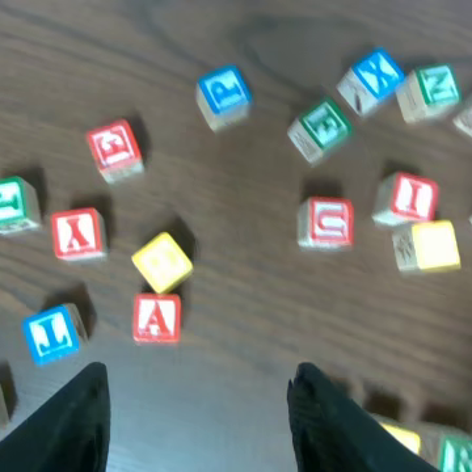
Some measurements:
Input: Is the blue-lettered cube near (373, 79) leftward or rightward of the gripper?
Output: The answer is right.
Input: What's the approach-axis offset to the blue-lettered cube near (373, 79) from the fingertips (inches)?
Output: 10.0 in forward.
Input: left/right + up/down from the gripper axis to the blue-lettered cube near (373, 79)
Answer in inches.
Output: You'd move 5.0 in right and 1.5 in up.
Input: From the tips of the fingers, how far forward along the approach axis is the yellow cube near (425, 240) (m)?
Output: 0.191 m along the approach axis.
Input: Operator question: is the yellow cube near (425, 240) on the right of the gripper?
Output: Yes
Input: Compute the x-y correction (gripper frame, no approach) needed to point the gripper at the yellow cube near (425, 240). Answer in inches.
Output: The gripper should go 6.2 in right and 2.3 in down.
